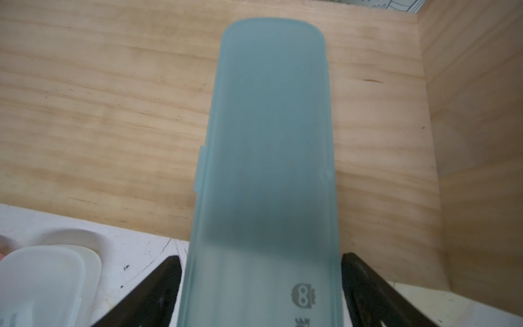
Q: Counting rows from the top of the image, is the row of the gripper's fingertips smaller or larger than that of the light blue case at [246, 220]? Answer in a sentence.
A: The row number is larger for the gripper's fingertips.
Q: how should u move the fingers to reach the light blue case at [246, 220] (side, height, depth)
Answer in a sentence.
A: For the jaws to reach the light blue case, they need to travel 0.7 centimetres to the left, 2.1 centimetres up and 0.7 centimetres forward.
